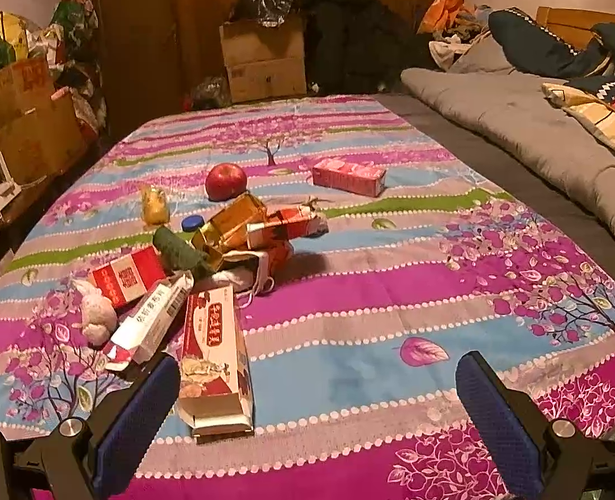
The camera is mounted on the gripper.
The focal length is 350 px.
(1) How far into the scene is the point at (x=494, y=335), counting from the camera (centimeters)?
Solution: Approximately 32.8 centimeters.
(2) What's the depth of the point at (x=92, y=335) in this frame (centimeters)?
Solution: The camera is 32.3 centimeters from the point at (x=92, y=335).
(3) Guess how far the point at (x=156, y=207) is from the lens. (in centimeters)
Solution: Approximately 56.7 centimeters.
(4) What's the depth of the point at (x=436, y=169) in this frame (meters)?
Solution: 0.695 meters or so.
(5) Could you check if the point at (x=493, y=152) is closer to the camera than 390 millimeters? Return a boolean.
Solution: False
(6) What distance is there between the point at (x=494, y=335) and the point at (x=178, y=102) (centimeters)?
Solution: Around 256.4 centimeters.
